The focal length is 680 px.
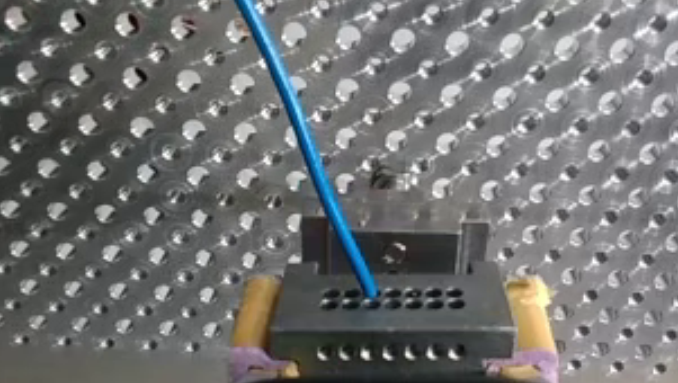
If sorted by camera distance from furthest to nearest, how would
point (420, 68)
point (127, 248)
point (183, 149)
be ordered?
point (127, 248) → point (183, 149) → point (420, 68)

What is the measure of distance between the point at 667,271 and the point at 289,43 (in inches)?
7.46

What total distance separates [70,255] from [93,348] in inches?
2.06

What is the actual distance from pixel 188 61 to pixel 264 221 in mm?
73

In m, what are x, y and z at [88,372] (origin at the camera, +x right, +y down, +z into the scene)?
(-0.121, 0.089, 0.340)

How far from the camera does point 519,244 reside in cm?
28.8

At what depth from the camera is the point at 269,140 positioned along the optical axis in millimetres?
275

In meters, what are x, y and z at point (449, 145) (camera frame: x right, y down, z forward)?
(0.045, -0.019, 0.271)

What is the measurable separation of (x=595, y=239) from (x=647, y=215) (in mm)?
23

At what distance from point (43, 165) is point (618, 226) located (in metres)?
0.241

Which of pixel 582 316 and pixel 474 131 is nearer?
pixel 474 131

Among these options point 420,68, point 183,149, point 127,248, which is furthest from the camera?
point 127,248

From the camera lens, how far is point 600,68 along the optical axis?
0.825 feet

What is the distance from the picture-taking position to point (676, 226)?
28.0cm

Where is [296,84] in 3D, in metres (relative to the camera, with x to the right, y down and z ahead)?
(-0.016, -0.041, 0.263)

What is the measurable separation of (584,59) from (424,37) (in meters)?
0.061

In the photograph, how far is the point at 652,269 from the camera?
0.953 ft

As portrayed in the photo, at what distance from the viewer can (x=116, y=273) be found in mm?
310

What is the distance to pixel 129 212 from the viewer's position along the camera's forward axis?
0.295m

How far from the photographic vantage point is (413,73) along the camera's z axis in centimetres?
25.7

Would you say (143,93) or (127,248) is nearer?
(143,93)

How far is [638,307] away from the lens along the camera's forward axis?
30.0 cm
